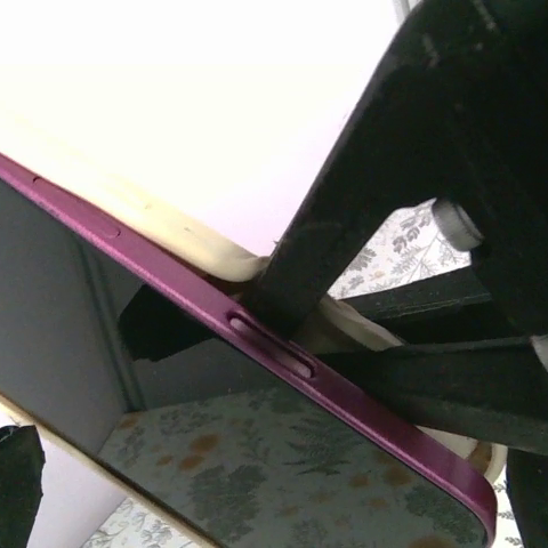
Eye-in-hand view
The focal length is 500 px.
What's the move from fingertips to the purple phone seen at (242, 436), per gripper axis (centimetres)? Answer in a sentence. In gripper coordinates, the offset from the fingertips to the purple phone seen at (242, 436) is 0.6 cm left, 0.7 cm up and 0.3 cm back.
